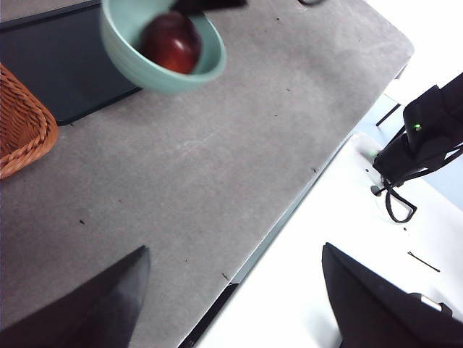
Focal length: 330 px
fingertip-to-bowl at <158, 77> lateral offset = Left: 0.082 m.
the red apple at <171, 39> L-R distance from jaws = Left: 0.072 m.
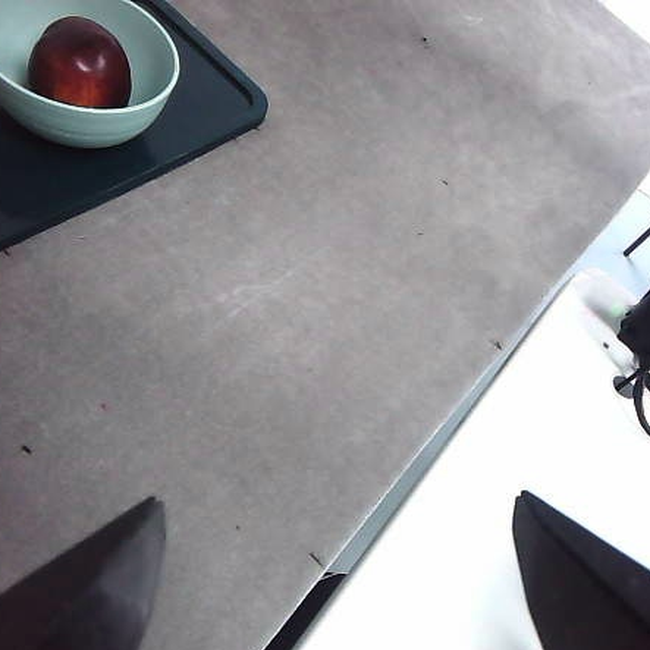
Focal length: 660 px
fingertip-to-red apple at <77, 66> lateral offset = Left: 0.160 m.
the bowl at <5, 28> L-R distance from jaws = Left: 0.210 m.
